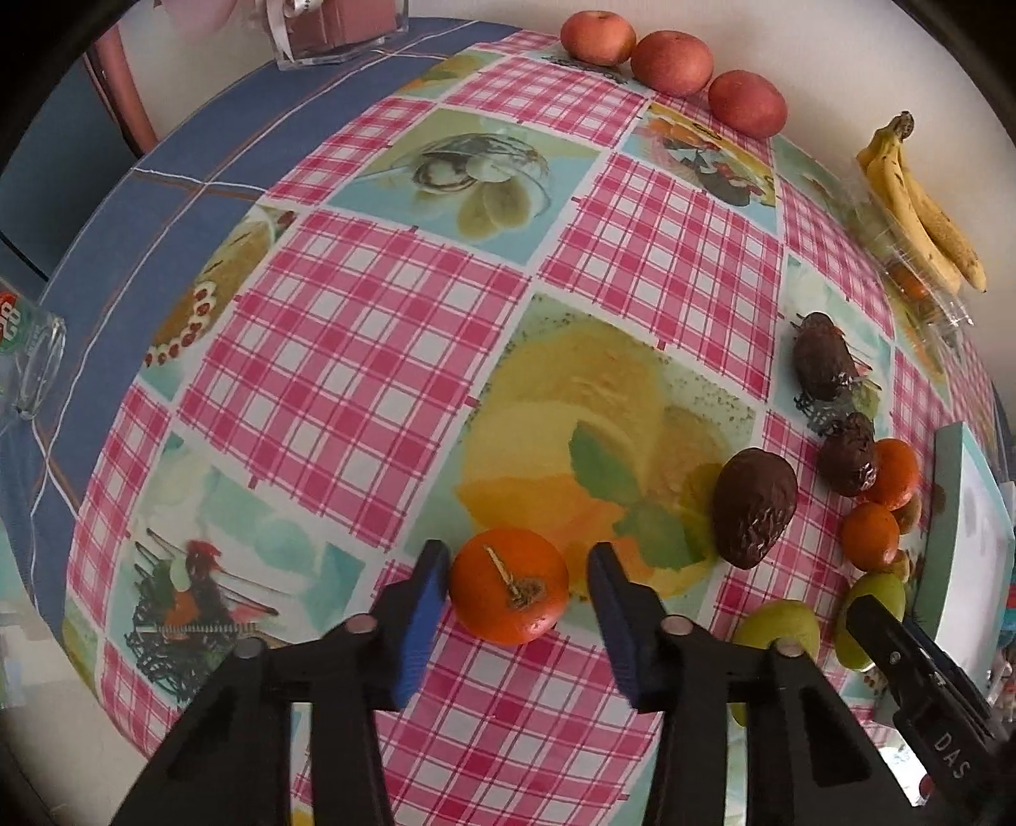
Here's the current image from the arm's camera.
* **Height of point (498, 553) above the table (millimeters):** 25
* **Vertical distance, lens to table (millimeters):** 133
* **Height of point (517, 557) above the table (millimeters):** 26
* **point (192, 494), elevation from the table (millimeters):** 0
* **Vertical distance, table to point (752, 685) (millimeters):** 69
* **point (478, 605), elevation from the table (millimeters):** 25
